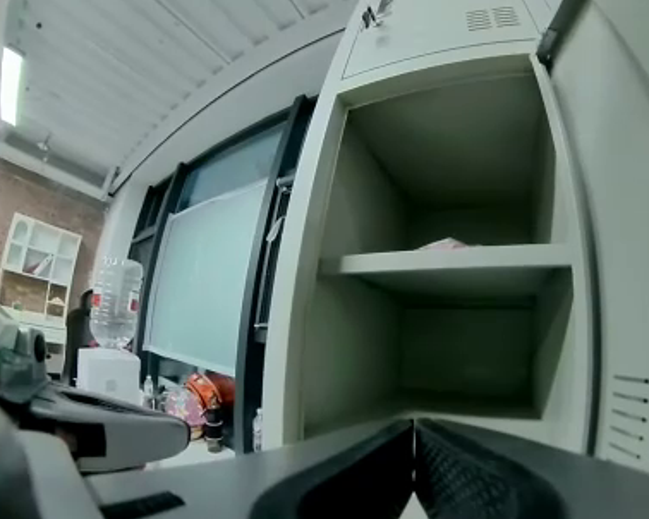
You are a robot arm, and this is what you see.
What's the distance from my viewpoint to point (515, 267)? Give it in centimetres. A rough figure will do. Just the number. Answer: 19
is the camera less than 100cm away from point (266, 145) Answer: No
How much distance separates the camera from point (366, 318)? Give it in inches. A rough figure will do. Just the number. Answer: 16
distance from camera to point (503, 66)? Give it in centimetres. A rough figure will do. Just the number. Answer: 21
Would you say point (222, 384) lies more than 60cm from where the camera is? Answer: Yes
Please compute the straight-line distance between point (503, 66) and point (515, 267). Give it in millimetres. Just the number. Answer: 230
